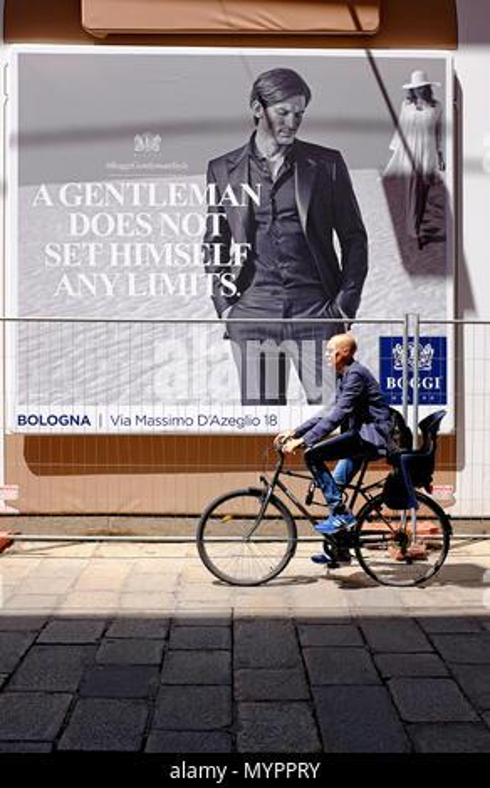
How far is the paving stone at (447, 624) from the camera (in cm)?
570.7
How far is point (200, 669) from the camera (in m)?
4.92
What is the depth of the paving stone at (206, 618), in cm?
583.2
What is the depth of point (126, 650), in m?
5.17
